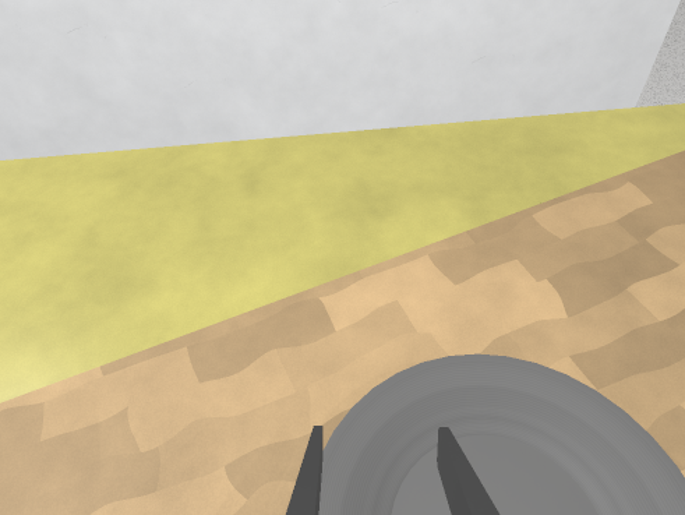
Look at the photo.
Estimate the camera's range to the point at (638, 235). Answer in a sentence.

That's 305 millimeters.

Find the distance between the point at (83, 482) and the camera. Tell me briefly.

Roughly 230 millimeters from the viewpoint.

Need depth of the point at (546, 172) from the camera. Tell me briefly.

About 350 millimeters.

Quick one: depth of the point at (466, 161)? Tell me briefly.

About 363 millimeters.

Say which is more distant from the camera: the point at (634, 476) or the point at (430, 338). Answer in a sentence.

The point at (430, 338), it's more distant.

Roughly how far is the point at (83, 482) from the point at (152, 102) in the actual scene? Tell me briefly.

About 490 millimeters, straight-line.

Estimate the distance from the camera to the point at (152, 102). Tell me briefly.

Approximately 613 millimeters.

